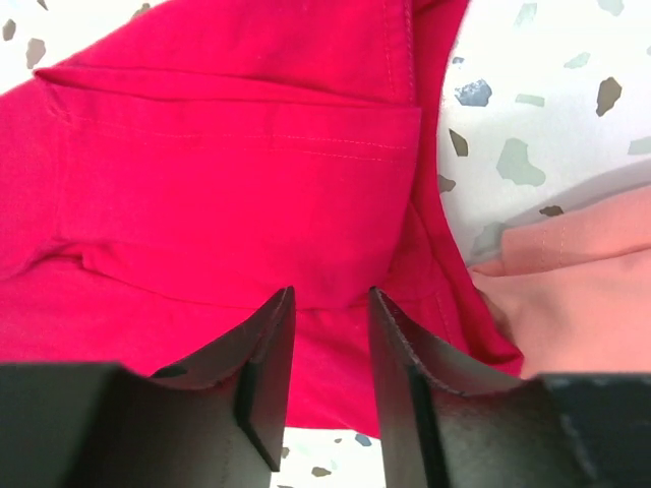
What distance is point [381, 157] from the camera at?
17.0 centimetres

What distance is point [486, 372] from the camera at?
7.3 centimetres

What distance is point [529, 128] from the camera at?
15.6 centimetres

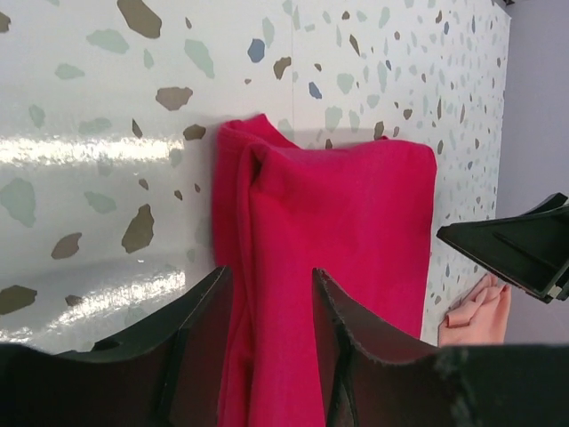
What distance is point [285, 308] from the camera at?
21.0 centimetres

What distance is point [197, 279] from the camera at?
20.0 centimetres

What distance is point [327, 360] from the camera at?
9.0 centimetres

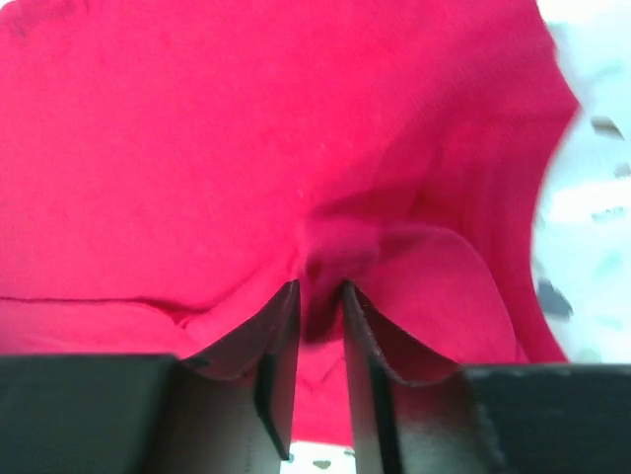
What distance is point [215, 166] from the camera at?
22.1 centimetres

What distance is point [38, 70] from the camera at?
24.7 centimetres

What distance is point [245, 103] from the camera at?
19.8 centimetres

